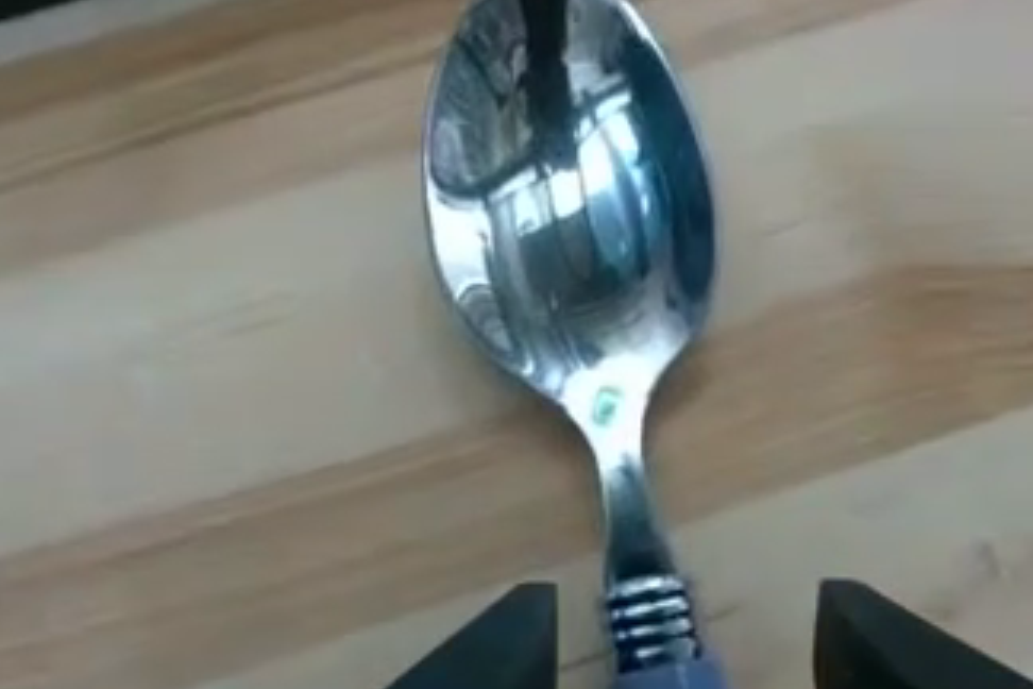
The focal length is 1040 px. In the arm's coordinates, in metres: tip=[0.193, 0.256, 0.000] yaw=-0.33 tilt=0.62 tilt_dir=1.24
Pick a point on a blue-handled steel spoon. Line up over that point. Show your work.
Blue-handled steel spoon: at (572, 157)
Going straight down, the gripper lands at: (698, 637)
Offset right in the picture ≈ -0.014 m
Offset up in the picture ≈ 0.057 m
Picture right, in the arm's axes = (cos(yaw), sin(yaw)) = (cos(-0.33), sin(-0.33)) = (0.946, -0.324)
Picture up, in the arm's axes = (-sin(yaw), cos(yaw)) = (0.324, 0.946)
Move = offset right × picture right + offset up × picture up = -0.014 × (0.946, -0.324) + 0.057 × (0.324, 0.946) = (0.005, 0.058) m
Target = tip + move = (0.193, 0.256) + (0.005, 0.058) = (0.198, 0.314) m
Distance to move = √(0.005² + 0.058²) = 0.058 m
Lined up before the move (within 0.02 m)? 0.058 ≥ 0.02, so no
